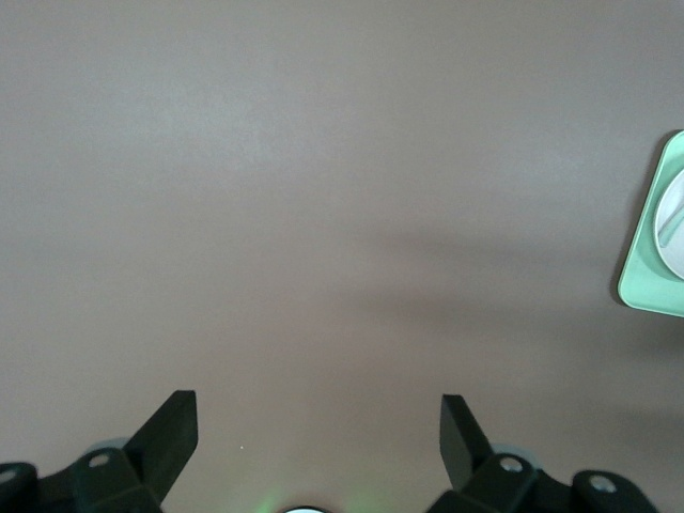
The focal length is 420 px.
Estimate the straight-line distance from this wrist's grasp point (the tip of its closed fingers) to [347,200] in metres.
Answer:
0.465

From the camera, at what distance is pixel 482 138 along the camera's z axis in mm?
587

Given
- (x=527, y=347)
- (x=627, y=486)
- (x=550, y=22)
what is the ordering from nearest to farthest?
(x=627, y=486), (x=550, y=22), (x=527, y=347)

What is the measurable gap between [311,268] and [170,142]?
271mm

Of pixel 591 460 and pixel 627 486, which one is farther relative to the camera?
pixel 591 460

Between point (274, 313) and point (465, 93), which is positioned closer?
point (465, 93)

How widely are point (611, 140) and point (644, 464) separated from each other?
53.3cm

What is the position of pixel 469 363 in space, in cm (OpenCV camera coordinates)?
(19.6, 16.2, 65.2)

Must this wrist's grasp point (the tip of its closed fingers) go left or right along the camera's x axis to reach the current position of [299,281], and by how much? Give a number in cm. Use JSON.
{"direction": "left", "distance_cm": 5.9}

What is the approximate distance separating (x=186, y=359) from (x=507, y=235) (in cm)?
53.0

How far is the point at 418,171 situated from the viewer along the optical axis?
0.596 meters

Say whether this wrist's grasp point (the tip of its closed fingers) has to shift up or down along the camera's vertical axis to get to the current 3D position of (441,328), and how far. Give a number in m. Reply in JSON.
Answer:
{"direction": "down", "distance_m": 0.042}

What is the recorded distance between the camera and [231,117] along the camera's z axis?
1.911 feet

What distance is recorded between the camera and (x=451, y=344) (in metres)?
0.646

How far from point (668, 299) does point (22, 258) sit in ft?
3.218

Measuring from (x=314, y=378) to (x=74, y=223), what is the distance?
432 millimetres

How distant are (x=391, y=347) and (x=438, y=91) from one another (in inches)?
15.10

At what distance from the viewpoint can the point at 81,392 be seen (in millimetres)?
664

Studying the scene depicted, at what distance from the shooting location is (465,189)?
0.601 m

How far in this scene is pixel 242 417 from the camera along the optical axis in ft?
2.204

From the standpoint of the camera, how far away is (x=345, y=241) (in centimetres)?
61.6

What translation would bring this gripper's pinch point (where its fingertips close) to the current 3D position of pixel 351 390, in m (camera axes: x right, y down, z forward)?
(0.019, 0.145, 0.498)

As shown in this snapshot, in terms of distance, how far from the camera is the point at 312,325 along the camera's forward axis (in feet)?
2.103

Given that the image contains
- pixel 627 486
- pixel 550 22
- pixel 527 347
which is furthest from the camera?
pixel 527 347

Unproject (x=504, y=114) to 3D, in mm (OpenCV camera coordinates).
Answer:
(225, -206, 581)

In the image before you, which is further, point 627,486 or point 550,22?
point 550,22

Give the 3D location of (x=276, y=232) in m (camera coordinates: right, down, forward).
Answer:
(-0.102, -0.042, 0.614)
